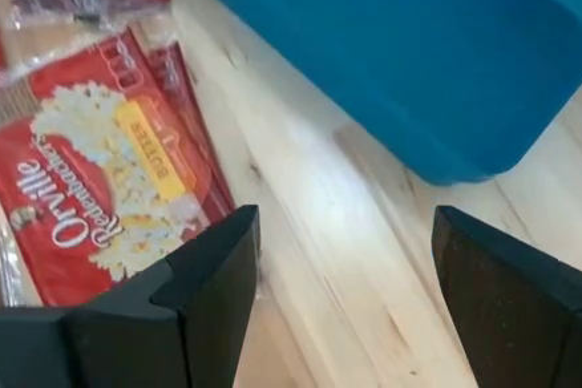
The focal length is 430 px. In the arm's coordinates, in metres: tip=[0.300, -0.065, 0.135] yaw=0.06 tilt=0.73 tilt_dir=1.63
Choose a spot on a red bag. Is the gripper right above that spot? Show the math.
Red bag: pixel (97, 190)
Spot straight below the gripper: (327, 275)
Error right in the picture ≈ -0.122 m
Error up in the picture ≈ 0.039 m
Picture right, in the arm's axes = (cos(yaw), sin(yaw)) = (cos(0.06), sin(0.06)) = (0.998, 0.060)
Picture up, in the arm's axes = (-sin(yaw), cos(yaw)) = (-0.060, 0.998)
Move = error right * picture right + error up * picture up = -0.122 * (0.998, 0.060) + 0.039 * (-0.060, 0.998) = (-0.124, 0.032) m
Target = tip + move = (0.300, -0.065) + (-0.124, 0.032) = (0.176, -0.033) m
Distance to move = sqrt((-0.124)^2 + 0.032^2) = 0.128 m
Lined up (within 0.02 m)? 0.128 >= 0.02, so no
